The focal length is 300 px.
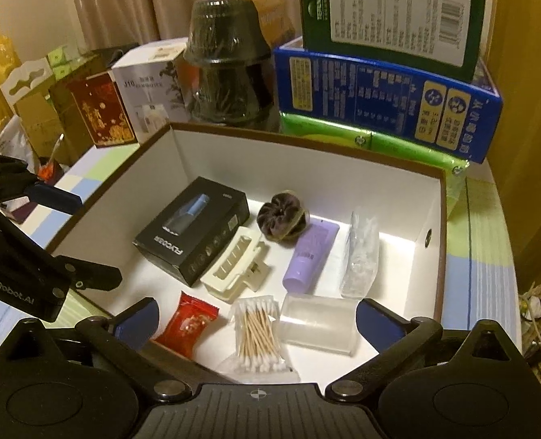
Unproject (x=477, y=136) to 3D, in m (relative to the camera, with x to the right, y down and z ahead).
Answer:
(0.240, -0.097, 0.282)

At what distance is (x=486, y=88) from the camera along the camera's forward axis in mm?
253

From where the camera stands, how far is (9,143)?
0.823m

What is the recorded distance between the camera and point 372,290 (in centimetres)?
31.8

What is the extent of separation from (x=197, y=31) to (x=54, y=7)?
1875 millimetres

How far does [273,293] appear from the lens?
326mm

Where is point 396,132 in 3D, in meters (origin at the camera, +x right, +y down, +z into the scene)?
(0.155, -0.107, 0.340)

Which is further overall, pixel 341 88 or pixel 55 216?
pixel 55 216

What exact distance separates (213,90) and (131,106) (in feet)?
0.610

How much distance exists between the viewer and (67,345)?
70mm

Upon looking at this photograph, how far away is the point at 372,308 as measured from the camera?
11.6 centimetres

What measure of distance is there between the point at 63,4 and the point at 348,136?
2091mm

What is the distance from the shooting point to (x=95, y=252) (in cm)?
30.3

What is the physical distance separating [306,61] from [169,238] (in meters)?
0.266

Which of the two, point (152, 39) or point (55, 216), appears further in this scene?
point (152, 39)

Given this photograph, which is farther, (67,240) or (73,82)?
(73,82)

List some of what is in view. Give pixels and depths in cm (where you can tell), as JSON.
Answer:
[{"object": "clear cup", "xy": [317, 323]}, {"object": "red candy packet", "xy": [188, 325], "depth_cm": 28.1}, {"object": "black shaver box", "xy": [190, 232], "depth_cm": 33.6}]

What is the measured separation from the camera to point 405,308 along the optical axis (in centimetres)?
29.8
